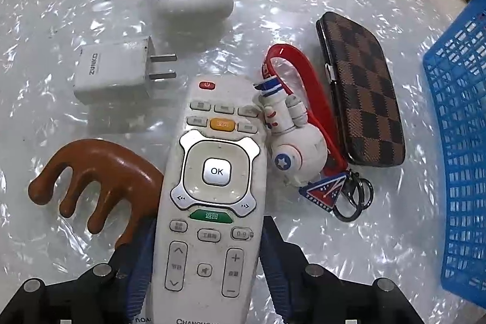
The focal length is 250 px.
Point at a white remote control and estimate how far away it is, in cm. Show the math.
Pixel: (213, 210)
Opposite edges: (160, 203), (263, 216)
Apparent size = √((263 − 160)² + (216 − 203)²) = 104 px
Real size ≈ 4.1 cm
Depth = focal length × real size ÷ apparent size = 250 × 4.1 ÷ 104 = 9.9 cm
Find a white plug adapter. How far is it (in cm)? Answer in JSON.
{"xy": [114, 72], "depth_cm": 12.1}
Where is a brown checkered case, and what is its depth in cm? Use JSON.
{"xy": [359, 89], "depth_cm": 12.0}
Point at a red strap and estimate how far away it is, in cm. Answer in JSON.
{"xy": [320, 103], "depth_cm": 13.0}
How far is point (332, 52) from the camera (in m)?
0.12
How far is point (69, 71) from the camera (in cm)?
15.0
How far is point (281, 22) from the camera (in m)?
0.16
